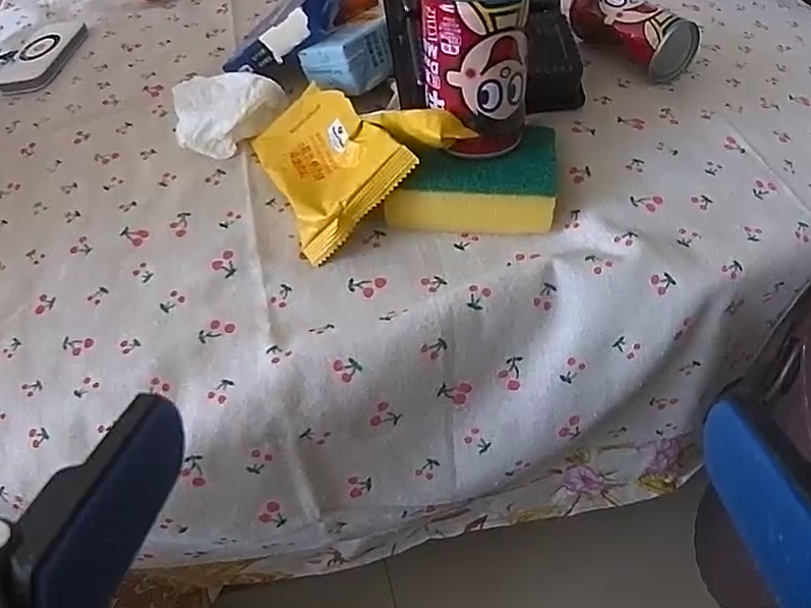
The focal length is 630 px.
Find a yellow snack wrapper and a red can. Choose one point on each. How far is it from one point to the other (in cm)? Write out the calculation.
Yellow snack wrapper: at (336, 165), depth ≈ 32.8 cm
Red can: at (471, 13), depth ≈ 26.6 cm
Offset across the image ≈ 9.3 cm
Depth offset = 32.8 - 26.6 = 6.2 cm
Distance = √(offset across the image² + depth offset²) = √(9.3² + 6.2²) = 11.2 cm
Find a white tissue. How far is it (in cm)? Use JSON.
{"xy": [223, 109], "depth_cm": 35.4}
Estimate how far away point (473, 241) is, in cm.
32.0
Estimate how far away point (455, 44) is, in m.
0.277
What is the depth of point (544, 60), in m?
0.349
